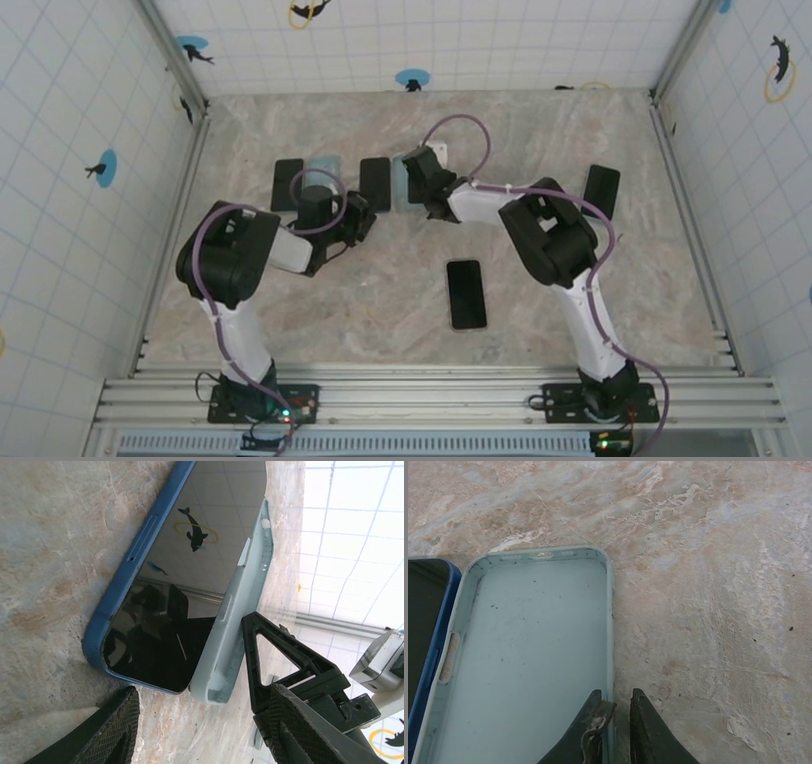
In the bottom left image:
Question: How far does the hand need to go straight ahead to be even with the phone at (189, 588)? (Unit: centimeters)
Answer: Around 3.2 centimeters.

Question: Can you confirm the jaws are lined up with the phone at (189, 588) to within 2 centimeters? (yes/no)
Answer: No.

